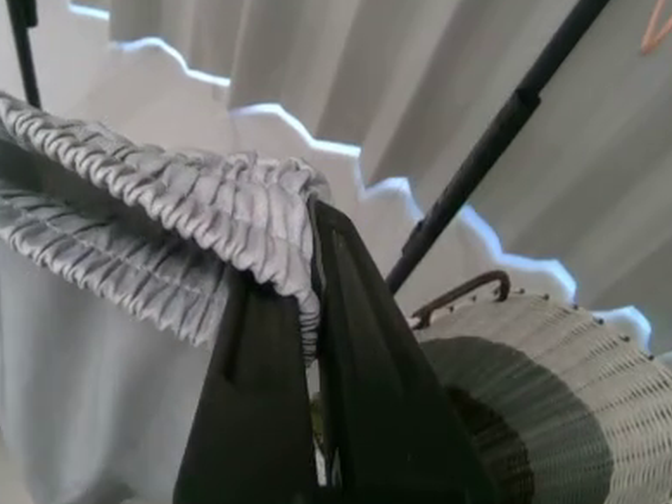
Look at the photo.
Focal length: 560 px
[request] What's the distance to pixel x=460, y=140 from the camera position?
(A) 0.19 m
(B) 1.28 m
(C) 0.36 m
(D) 0.68 m
[reply] B
[request] Pixel x=538, y=428 or pixel x=634, y=320: which one is nearer the camera?
(A) pixel x=538, y=428
(B) pixel x=634, y=320
[reply] A
[request] Please tell me the depth of pixel x=564, y=192 as seen from the camera.
(A) 0.91 m
(B) 1.79 m
(C) 2.51 m
(D) 1.28 m
[reply] D
[request] I want to know how far pixel x=377, y=59 is from the camera.
(A) 1.27 m
(B) 0.34 m
(C) 0.17 m
(D) 0.66 m
[reply] A
[request] What is the distance between the camera and pixel x=546, y=240?
(A) 0.50 m
(B) 0.84 m
(C) 1.40 m
[reply] C
[request] camera to pixel x=643, y=109 distance pls
(A) 1.67 m
(B) 0.72 m
(C) 1.10 m
(D) 0.47 m
[reply] C
[request] In the actual world, pixel x=643, y=109 is how far from pixel x=546, y=240?
(A) 0.79 m
(B) 0.39 m
[reply] B
